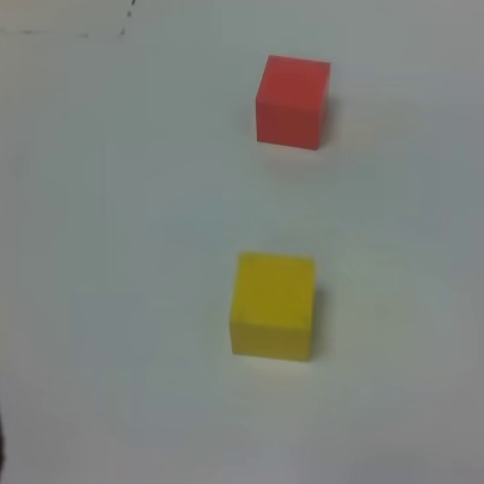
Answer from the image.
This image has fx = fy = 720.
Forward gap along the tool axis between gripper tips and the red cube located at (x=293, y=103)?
Looks like 12in.
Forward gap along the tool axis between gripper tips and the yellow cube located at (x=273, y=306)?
Looks like 8in.
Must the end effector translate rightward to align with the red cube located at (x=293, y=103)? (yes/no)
Yes.
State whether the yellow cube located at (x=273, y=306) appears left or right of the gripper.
Hmm, right.
